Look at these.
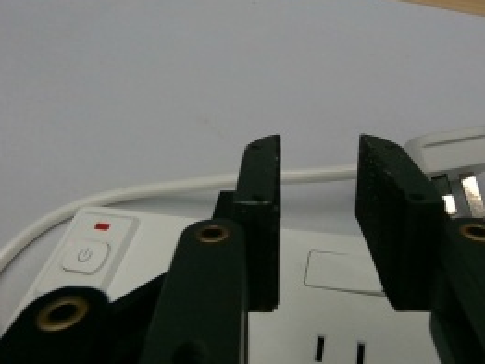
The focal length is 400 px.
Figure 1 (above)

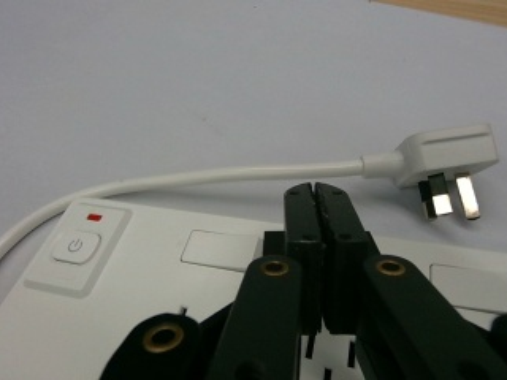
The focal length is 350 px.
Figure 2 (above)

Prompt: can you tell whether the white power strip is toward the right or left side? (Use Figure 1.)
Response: right

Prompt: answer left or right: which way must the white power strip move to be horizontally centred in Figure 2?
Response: right

